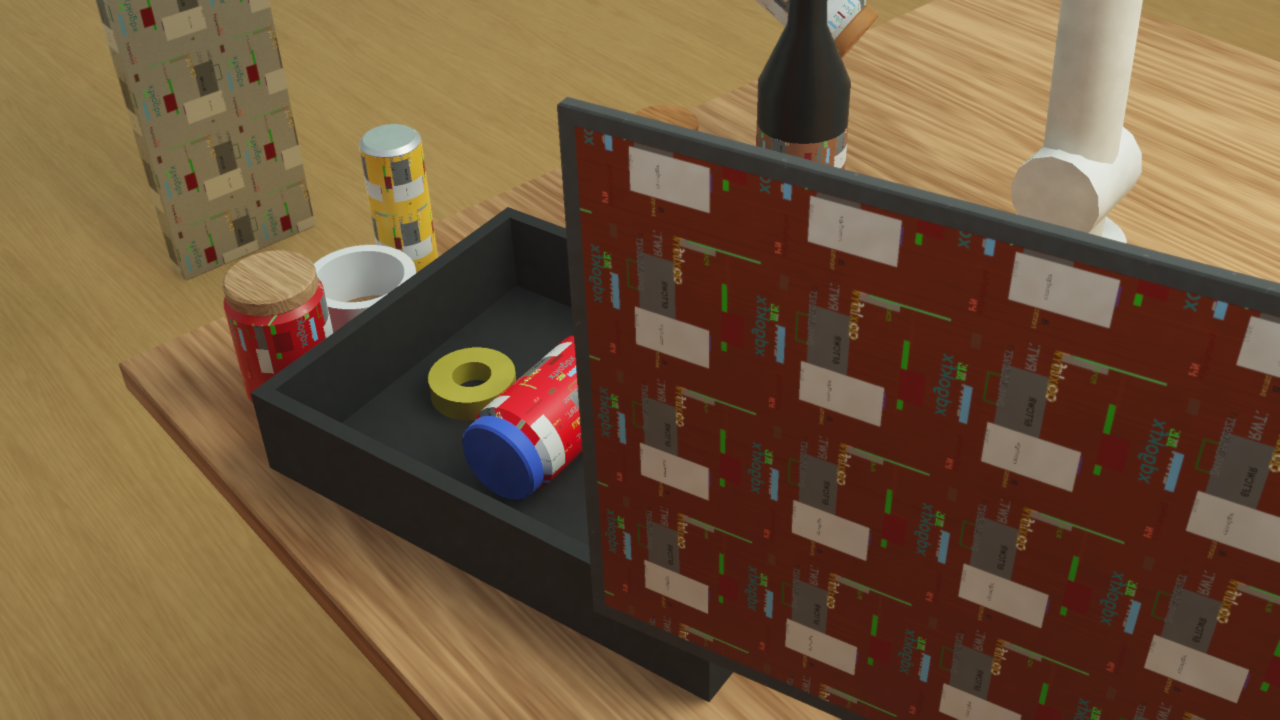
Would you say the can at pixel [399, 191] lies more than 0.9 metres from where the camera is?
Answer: Yep
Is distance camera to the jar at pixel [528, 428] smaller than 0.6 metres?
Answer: Nope
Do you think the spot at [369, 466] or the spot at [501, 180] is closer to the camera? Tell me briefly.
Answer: That would be the spot at [369, 466].
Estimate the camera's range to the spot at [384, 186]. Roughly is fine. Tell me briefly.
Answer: Around 1.2 metres.
